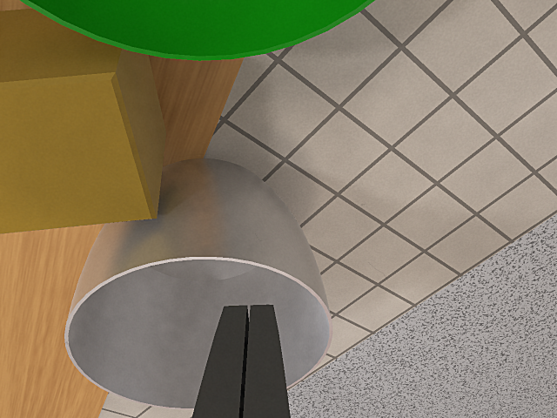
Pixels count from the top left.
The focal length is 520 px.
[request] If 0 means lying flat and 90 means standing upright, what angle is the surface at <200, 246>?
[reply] Around 89°.
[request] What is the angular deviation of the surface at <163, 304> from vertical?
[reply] Around 17°.
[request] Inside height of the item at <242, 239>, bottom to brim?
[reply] Around 2.1 in.
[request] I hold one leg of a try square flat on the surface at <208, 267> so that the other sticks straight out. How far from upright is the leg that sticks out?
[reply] Around 0°.
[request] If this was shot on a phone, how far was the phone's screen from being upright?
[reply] Around 47°.
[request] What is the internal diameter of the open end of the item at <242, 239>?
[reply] Around 3.2 in.
